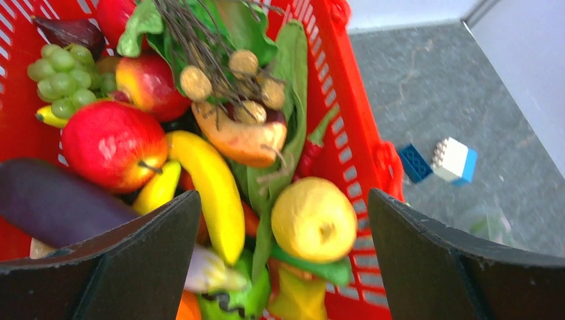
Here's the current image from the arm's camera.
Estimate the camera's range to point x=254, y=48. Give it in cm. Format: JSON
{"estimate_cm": 27.6}

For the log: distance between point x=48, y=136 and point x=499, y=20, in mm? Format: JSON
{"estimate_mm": 877}

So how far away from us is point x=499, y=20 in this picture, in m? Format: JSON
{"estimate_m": 0.663}

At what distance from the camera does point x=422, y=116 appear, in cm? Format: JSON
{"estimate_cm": 56.3}

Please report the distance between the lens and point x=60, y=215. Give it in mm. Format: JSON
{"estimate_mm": 197}

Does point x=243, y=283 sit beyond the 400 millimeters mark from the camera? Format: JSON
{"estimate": false}

